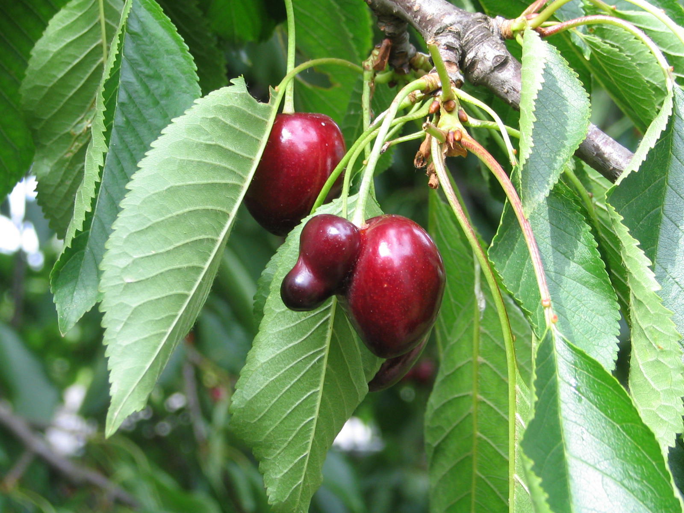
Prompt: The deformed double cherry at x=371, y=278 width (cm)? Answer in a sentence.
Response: Edge to edge, the deformed double cherry at x=371, y=278 spans 3.5 cm.

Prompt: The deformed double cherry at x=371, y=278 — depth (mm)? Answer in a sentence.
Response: Seen from the camera, the deformed double cherry at x=371, y=278 lies at a depth of 229 mm.

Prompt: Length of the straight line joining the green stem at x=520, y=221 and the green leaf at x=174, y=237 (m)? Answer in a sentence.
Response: The green stem at x=520, y=221 and the green leaf at x=174, y=237 are 0.077 m apart.

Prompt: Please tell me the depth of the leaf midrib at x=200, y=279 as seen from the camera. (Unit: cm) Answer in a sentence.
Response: From the viewpoint of this photo, the leaf midrib at x=200, y=279 is 22.8 cm away.

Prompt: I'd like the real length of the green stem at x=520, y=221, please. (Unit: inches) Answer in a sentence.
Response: Taking its longest dimension, the green stem at x=520, y=221 measures about 1.8 in.

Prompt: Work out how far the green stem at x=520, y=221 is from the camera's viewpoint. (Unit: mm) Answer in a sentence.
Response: In this image, the depth of the green stem at x=520, y=221 is roughly 221 mm.

